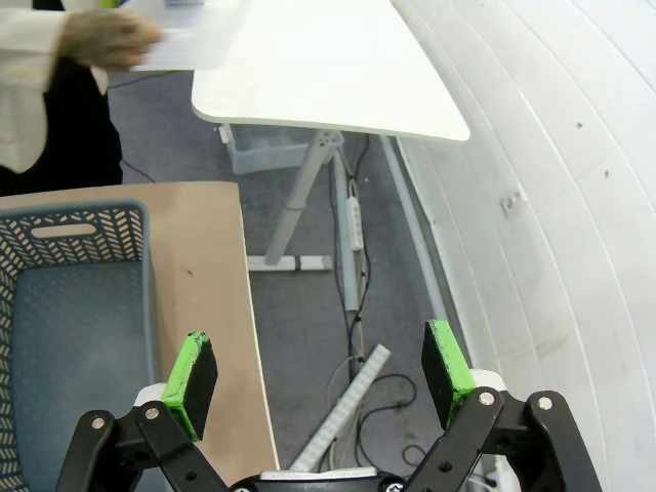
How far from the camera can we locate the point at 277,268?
1467 mm

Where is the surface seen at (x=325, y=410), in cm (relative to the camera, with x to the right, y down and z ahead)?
(-1.1, 57.0, 130.0)

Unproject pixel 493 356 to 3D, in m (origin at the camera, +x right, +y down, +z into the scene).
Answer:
(0.657, 0.403, 1.361)

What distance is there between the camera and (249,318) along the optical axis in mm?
451

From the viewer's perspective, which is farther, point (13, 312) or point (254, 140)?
point (254, 140)

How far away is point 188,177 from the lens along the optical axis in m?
1.546

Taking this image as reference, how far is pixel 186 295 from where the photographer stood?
44.1 cm

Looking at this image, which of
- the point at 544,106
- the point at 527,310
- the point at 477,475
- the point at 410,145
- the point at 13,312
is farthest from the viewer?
the point at 410,145

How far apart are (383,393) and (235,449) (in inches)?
43.78

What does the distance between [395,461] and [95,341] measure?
1.252m

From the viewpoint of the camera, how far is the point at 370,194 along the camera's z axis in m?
1.813

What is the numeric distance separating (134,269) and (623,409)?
124.1cm

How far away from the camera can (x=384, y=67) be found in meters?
0.798

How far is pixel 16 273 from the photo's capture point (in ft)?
1.201

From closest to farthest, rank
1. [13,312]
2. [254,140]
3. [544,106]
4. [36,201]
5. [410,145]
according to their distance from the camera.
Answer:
1. [13,312]
2. [36,201]
3. [544,106]
4. [254,140]
5. [410,145]

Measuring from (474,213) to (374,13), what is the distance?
0.864 m

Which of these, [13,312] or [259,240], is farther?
[259,240]

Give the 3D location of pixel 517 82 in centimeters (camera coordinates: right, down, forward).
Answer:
(67.1, -61.3, 112.1)

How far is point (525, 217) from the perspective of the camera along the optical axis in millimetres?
1177

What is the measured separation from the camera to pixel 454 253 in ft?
5.196

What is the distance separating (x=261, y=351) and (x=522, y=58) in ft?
4.653

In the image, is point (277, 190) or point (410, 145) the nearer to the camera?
point (277, 190)

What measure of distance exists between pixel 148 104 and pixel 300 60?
1.310 metres
